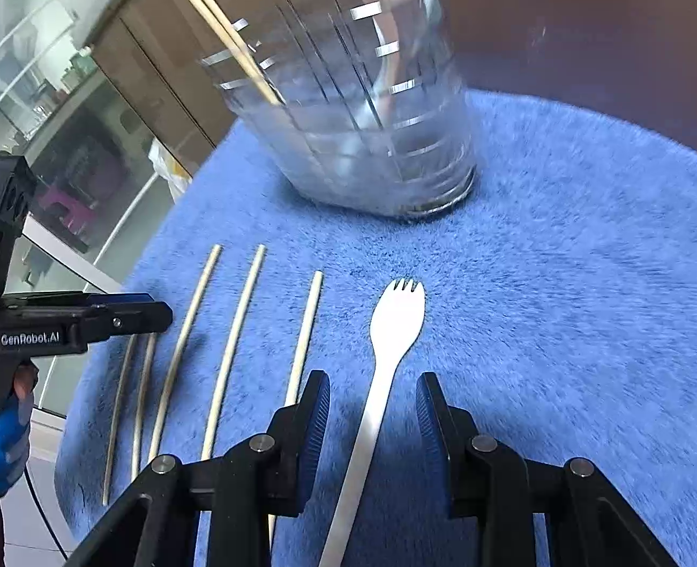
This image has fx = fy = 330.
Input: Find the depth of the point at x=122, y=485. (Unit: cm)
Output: ~18.9 centimetres.
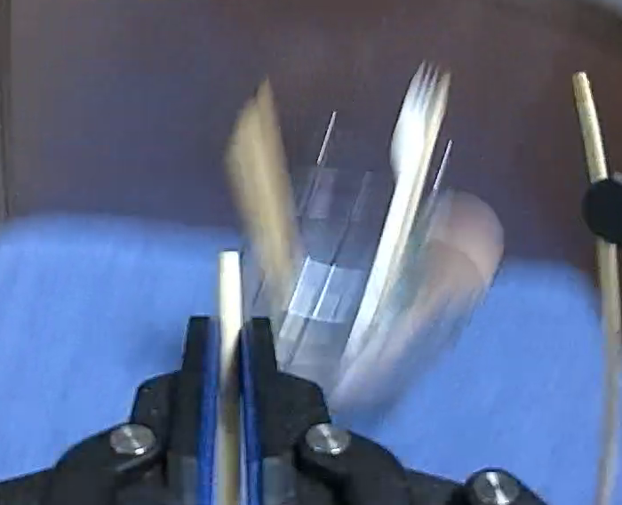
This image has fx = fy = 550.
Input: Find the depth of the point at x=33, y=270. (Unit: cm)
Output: ~38.4 centimetres.
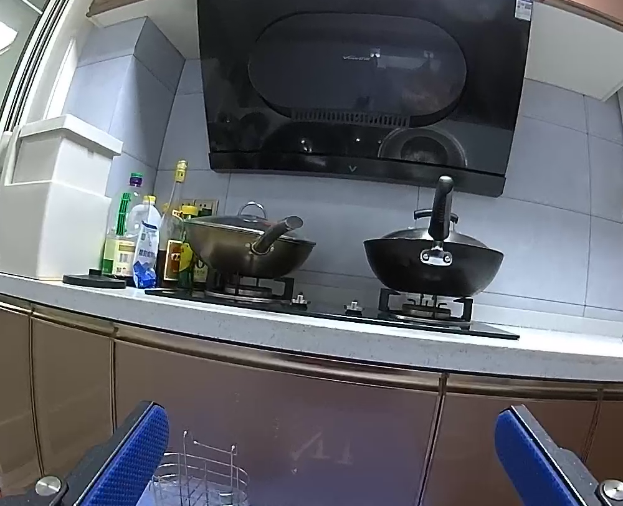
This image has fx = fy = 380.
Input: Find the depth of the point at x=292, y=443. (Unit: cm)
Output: ~55.4 centimetres.
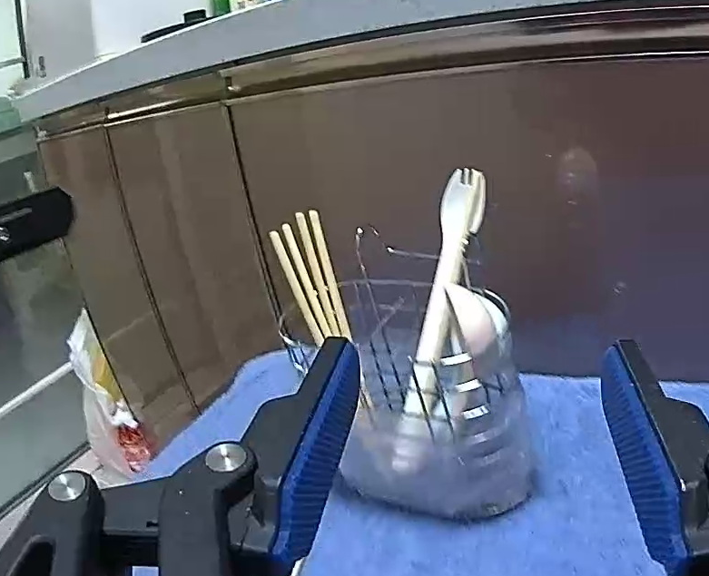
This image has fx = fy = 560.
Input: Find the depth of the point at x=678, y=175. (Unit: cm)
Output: ~32.4 centimetres.
